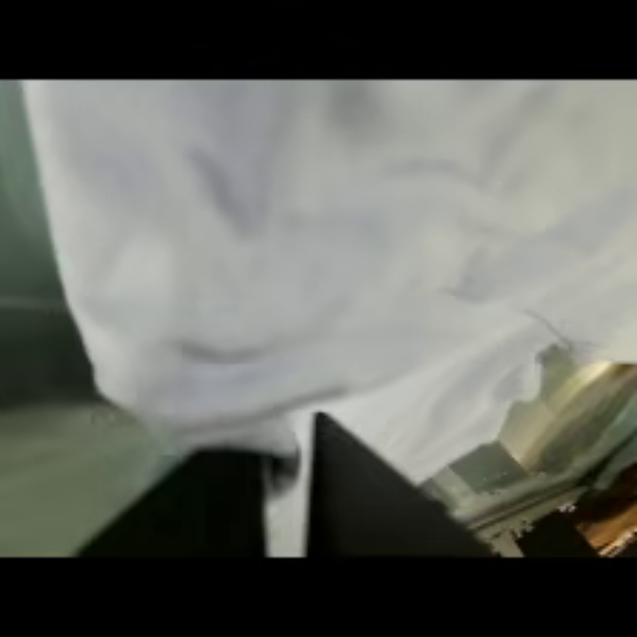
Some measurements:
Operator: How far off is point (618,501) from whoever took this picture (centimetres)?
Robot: 81.2 centimetres
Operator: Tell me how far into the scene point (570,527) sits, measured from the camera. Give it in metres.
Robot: 0.703 metres
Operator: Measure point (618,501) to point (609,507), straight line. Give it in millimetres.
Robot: 12 millimetres
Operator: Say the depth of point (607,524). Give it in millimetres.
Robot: 815 millimetres
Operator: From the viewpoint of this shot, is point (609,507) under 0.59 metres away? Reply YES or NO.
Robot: NO
